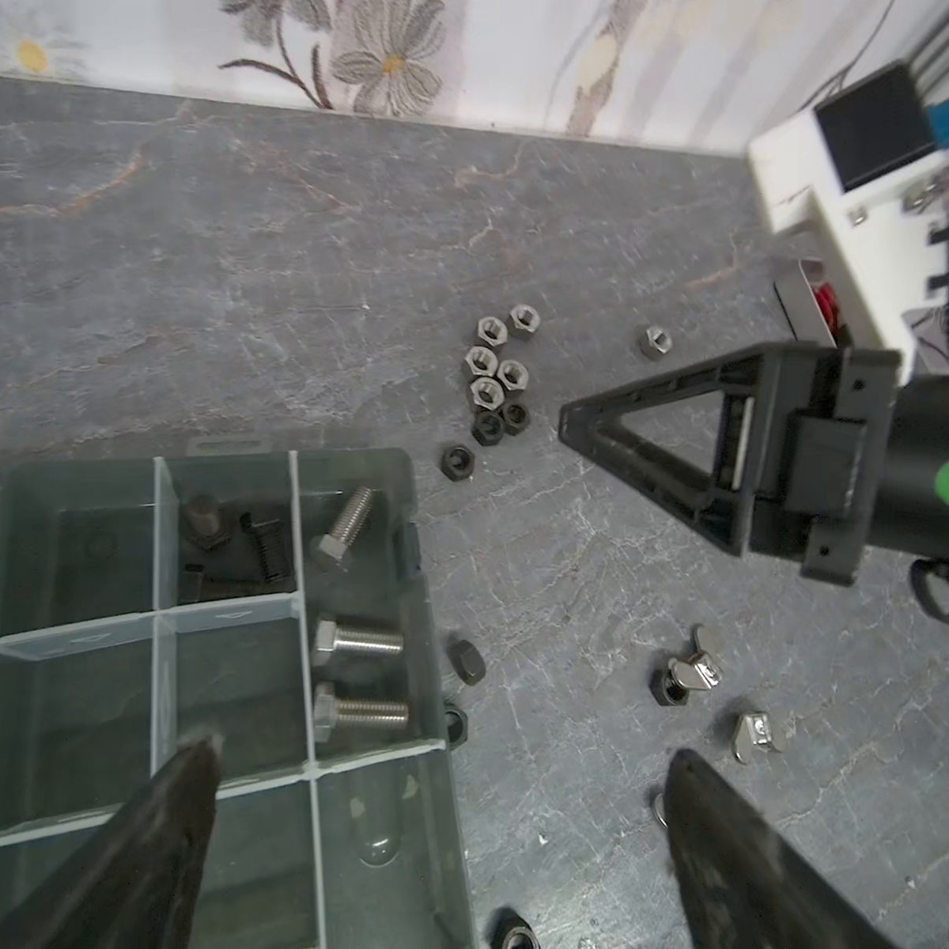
The separation between the fingertips and the black nut seen at [489, 429] measures 0.303 meters.
